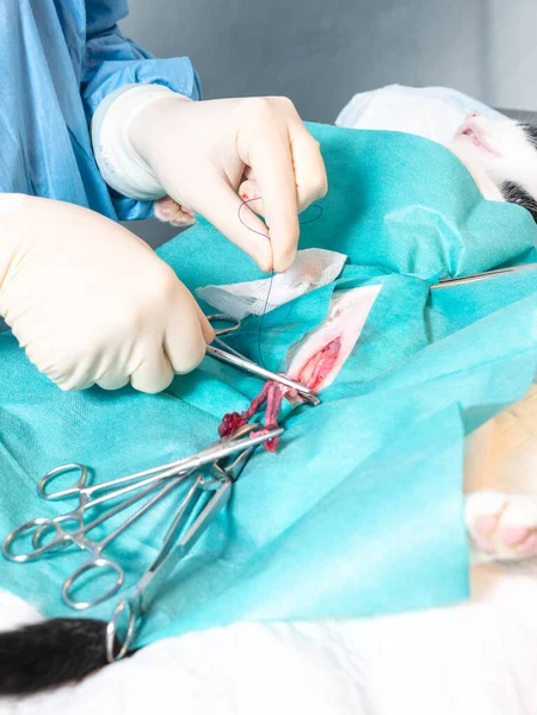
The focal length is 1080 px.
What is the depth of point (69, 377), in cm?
59.9
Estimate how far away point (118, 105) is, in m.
0.76
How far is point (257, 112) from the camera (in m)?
0.65
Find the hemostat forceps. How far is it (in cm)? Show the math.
Location: (178, 541)
Endpoints: (106, 656), (254, 424)
Apparent span = √((254 - 106)² + (656 - 424)²) = 275 px
Physical span ≈ 13.6 cm
Depth = focal length × physical span / apparent span = 1080 × 13.6 / 275 = 53.4 cm
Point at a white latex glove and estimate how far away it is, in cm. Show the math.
Location: (214, 162)
Endpoints: (97, 117), (316, 198)
Apparent span = √((316 - 97)² + (198 - 117)²) = 233 px
Physical span ≈ 14.4 cm
Depth = focal length × physical span / apparent span = 1080 × 14.4 / 233 = 66.7 cm
